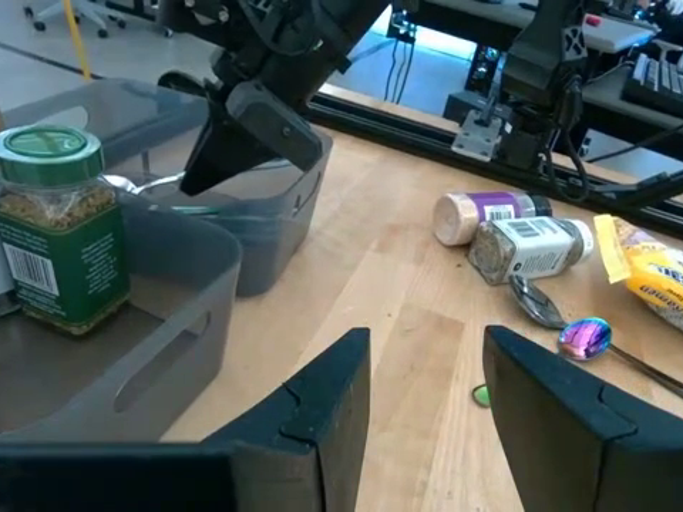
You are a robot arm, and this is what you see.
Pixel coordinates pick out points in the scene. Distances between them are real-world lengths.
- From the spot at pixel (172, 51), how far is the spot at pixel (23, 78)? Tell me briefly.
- Somewhere around 113.0 cm.
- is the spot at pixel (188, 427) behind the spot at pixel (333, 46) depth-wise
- no
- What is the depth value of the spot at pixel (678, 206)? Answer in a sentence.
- It's about 53.4 cm away.
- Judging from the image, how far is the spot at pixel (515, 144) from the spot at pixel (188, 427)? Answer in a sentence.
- They're about 47.6 cm apart.
